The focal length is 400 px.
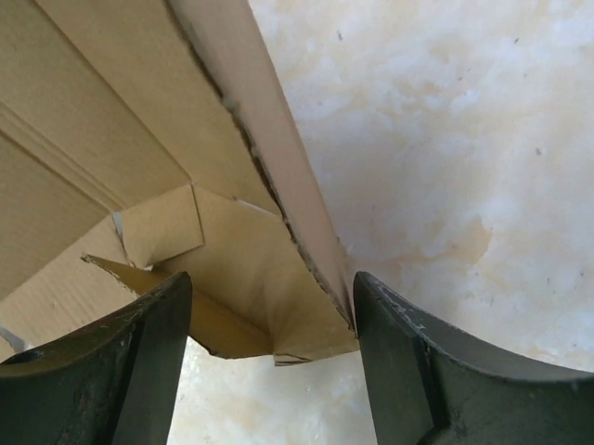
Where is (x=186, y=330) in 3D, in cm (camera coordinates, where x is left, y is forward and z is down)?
(3.8, 13.5, 3.7)

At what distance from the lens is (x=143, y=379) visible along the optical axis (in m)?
0.093

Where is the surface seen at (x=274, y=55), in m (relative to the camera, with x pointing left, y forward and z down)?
(0.013, 0.224, -0.093)

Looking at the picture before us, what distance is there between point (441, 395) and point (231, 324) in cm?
12.1

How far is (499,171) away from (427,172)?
29 mm

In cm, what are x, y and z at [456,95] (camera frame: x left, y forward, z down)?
(-7.3, 18.7, -5.9)

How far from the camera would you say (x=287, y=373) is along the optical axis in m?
0.182

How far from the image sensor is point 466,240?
0.171 m

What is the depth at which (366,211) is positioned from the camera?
187 millimetres

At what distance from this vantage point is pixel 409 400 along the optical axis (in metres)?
0.087

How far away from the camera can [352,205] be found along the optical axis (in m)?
0.190

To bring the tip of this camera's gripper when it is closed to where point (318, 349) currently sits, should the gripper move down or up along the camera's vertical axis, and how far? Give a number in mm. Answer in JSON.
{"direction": "down", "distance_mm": 35}

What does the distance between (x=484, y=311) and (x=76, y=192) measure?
0.181 meters

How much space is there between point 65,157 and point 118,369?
112mm

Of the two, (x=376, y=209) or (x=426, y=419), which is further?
(x=376, y=209)

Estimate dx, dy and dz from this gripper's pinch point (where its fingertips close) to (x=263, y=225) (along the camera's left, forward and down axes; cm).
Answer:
(0.7, 3.6, -2.0)

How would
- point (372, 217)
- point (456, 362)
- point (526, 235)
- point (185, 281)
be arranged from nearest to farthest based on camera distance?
point (456, 362) → point (185, 281) → point (526, 235) → point (372, 217)

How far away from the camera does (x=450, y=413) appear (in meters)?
0.067

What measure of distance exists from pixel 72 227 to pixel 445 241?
0.571ft

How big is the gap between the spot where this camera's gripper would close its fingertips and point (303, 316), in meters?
0.038

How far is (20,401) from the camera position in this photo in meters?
0.049

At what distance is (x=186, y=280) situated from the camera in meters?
0.135

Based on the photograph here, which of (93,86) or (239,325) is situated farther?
(239,325)

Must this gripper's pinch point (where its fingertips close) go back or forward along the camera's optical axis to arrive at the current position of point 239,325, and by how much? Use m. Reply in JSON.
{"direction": "forward", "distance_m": 0.032}

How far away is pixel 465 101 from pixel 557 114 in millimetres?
37

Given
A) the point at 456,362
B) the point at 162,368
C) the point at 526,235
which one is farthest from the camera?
the point at 526,235

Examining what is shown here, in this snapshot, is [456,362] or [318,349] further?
[318,349]
